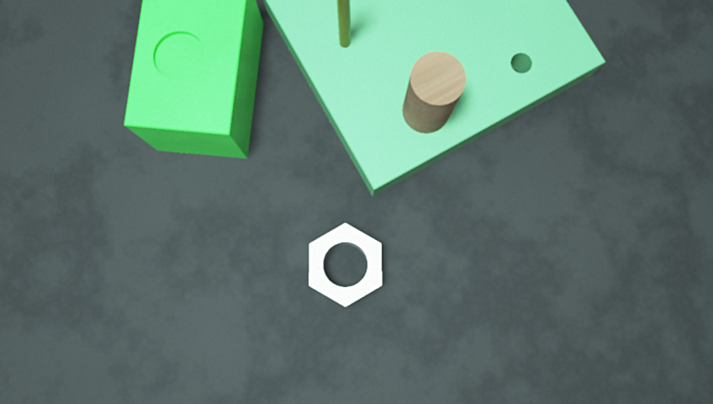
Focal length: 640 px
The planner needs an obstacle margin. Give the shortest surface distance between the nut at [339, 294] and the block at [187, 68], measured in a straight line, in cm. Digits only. 5
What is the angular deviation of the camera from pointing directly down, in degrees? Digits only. 9
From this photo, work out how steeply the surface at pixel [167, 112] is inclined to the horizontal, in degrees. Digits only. 0
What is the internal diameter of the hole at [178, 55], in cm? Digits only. 2
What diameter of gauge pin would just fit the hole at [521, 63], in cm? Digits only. 1
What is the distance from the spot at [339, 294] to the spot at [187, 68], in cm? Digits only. 12
